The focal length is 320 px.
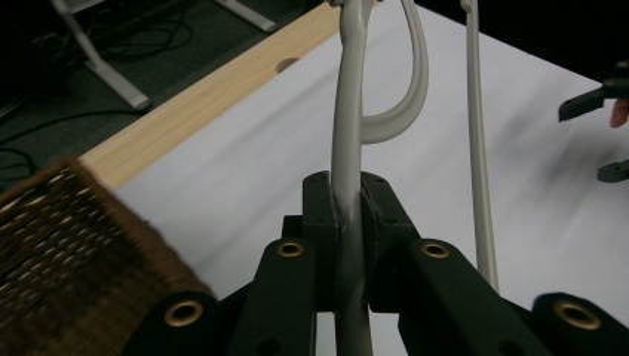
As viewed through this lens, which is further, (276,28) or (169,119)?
(276,28)

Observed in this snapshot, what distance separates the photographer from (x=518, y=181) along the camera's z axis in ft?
1.215

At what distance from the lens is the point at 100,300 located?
29.0 cm

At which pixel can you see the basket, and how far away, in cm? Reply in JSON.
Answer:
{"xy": [67, 251], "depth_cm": 27.4}

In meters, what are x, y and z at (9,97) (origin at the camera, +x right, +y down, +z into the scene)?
(-1.270, -0.338, 1.332)

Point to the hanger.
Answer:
[349, 111]

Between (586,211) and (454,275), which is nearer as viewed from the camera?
(454,275)

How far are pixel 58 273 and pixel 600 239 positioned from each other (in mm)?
527

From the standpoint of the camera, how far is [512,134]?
40.8 cm

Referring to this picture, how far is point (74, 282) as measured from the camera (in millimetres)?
297

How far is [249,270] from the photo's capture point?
1.050 ft

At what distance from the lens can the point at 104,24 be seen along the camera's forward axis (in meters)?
1.667

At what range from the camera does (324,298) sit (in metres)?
0.082

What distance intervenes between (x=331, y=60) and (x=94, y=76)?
57.21 inches

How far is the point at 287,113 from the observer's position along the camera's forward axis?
0.429 meters

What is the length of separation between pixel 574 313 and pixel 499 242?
314 mm

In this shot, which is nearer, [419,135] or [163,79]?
[419,135]

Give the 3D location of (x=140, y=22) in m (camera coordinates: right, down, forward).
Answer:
(-0.916, -0.815, 1.676)

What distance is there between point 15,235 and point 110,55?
1640 millimetres
